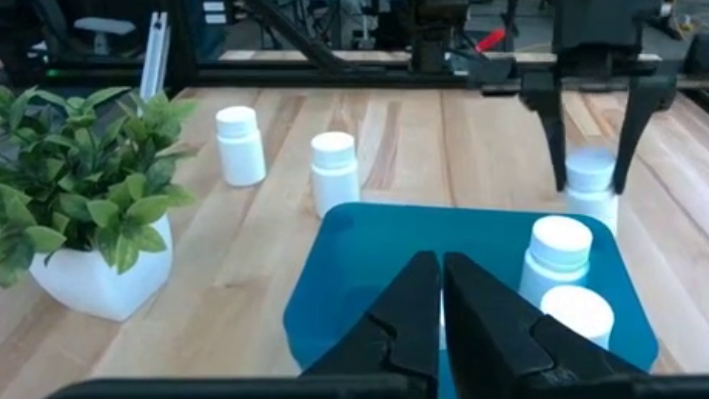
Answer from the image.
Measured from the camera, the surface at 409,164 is 53.2 cm away.
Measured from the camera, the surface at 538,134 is 58.2 cm away.
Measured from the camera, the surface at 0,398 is 31.2 cm away.
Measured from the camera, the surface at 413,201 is 46.9 cm away.
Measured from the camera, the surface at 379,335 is 6.8 cm away.
